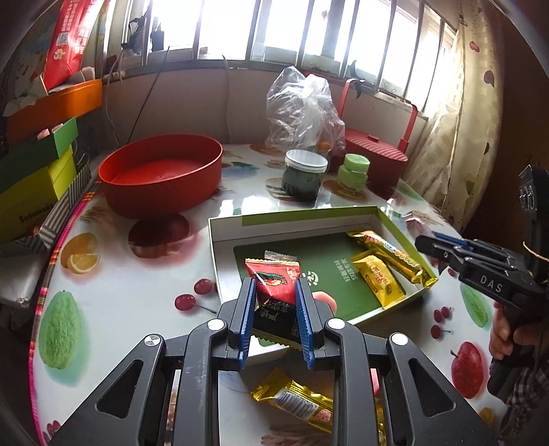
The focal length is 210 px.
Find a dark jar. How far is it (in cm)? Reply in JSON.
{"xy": [303, 174], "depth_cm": 32.8}
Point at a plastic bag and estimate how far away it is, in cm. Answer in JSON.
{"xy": [301, 106], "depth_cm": 36.6}
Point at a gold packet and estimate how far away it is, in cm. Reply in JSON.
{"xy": [295, 401], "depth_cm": 11.2}
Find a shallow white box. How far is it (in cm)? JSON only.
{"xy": [226, 253], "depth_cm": 23.3}
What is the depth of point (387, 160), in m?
0.413
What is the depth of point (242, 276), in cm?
21.4
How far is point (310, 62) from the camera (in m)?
0.468
